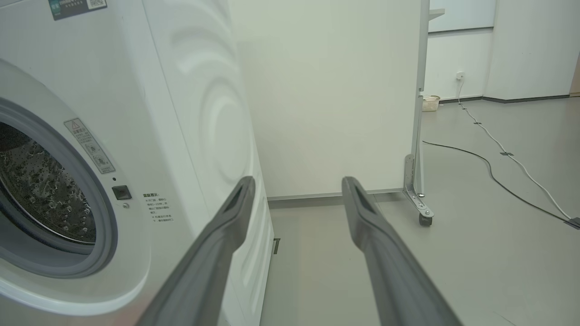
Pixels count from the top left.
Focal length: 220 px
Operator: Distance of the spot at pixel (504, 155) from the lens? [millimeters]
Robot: 1335 mm
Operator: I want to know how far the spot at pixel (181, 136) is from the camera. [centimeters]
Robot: 31 cm
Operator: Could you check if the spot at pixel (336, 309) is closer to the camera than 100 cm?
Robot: yes
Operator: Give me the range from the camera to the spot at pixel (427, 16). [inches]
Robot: 28 in
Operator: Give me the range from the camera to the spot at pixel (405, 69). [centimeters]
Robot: 79 cm
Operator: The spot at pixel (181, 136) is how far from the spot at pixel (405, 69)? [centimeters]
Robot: 82 cm
